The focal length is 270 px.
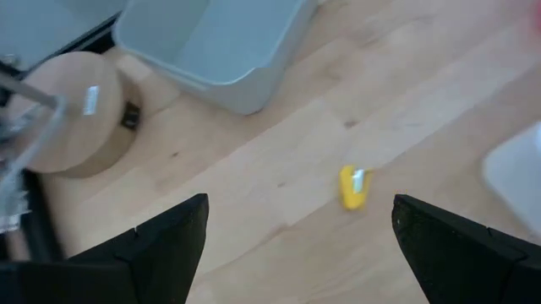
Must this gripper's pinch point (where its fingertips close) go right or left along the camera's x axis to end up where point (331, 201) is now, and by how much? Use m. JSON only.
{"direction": "right", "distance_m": 0.045}

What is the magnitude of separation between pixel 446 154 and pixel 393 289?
0.424ft

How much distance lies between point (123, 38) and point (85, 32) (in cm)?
16.7

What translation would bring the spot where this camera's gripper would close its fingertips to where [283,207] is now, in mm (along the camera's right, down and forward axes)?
(0, 31, 149)

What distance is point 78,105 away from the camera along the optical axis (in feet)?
0.919

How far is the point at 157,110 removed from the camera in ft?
1.011

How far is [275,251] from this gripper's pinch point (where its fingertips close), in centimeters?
15.6

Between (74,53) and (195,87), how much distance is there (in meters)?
0.167

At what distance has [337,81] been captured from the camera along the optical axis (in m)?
0.283

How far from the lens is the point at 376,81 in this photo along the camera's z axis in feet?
0.909

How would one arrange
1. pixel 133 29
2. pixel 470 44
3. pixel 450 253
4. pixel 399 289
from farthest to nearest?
pixel 470 44, pixel 133 29, pixel 399 289, pixel 450 253

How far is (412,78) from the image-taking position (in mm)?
272

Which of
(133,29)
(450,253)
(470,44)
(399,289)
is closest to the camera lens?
(450,253)

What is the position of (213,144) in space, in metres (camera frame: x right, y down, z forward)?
(-0.062, -0.011, 0.287)

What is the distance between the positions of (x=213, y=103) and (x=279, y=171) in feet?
0.324

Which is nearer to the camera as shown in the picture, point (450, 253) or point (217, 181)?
point (450, 253)

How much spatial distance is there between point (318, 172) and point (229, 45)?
0.583 ft

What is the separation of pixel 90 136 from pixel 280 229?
0.685ft

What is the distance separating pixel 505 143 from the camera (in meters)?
0.242

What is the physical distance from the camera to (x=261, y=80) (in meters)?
0.239

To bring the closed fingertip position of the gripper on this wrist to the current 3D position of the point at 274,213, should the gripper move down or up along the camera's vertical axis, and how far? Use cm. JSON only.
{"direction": "down", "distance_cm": 3.6}

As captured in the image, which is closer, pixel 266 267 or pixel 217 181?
pixel 266 267

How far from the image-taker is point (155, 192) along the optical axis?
0.926 ft

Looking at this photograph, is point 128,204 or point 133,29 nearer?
point 133,29

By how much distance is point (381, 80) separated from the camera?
276 mm

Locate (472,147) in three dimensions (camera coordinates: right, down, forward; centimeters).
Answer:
(18.2, -0.7, 24.7)

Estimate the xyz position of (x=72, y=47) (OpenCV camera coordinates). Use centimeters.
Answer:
(-24.4, -13.1, 33.0)
